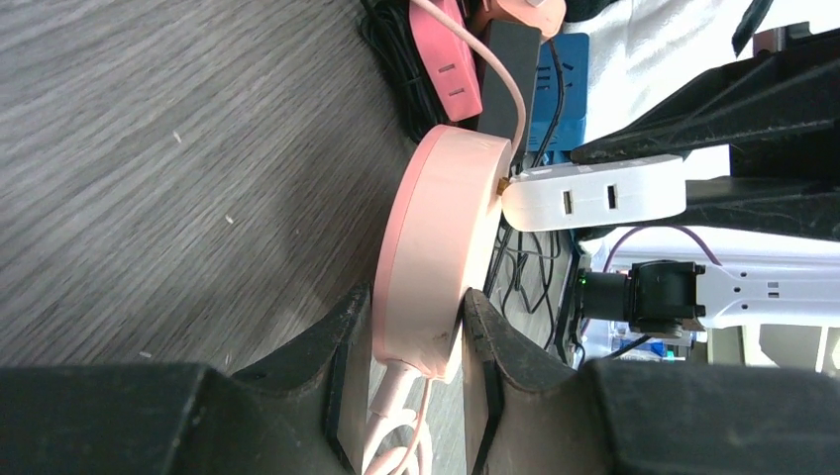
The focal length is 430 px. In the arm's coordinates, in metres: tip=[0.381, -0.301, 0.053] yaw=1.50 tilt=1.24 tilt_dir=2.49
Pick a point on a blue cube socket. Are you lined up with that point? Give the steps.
Blue cube socket: pixel (570, 44)
Going straight down, the gripper lands at: (331, 286)
Gap right in the picture ≈ 0.150 m
Gap up in the picture ≈ 0.147 m
Picture right, in the arm's axes = (cos(yaw), sin(yaw)) = (cos(1.50), sin(1.50)) = (0.071, 0.997)
Picture up, in the arm's axes = (-sin(yaw), cos(yaw)) = (-0.997, 0.071)
Move = gap right * picture right + gap up * picture up = 0.150 * (0.071, 0.997) + 0.147 * (-0.997, 0.071) = (-0.136, 0.160) m
New position = tip + move = (0.381, -0.301) + (-0.136, 0.160) = (0.245, -0.141) m
Distance to move = sqrt((-0.136)^2 + 0.160^2) = 0.210 m
Lined up (within 0.02 m)? 0.210 >= 0.02, so no
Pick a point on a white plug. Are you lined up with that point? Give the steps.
White plug: pixel (567, 195)
Going straight down, the gripper lands at: (331, 286)
Gap right in the picture ≈ 0.009 m
Gap up in the picture ≈ 0.031 m
Picture right, in the arm's axes = (cos(yaw), sin(yaw)) = (cos(1.50), sin(1.50)) = (0.071, 0.997)
Picture up, in the arm's axes = (-sin(yaw), cos(yaw)) = (-0.997, 0.071)
Move = gap right * picture right + gap up * picture up = 0.009 * (0.071, 0.997) + 0.031 * (-0.997, 0.071) = (-0.030, 0.011) m
New position = tip + move = (0.381, -0.301) + (-0.030, 0.011) = (0.351, -0.290) m
Distance to move = sqrt((-0.030)^2 + 0.011^2) = 0.032 m
Lined up (within 0.02 m)? 0.032 >= 0.02, so no
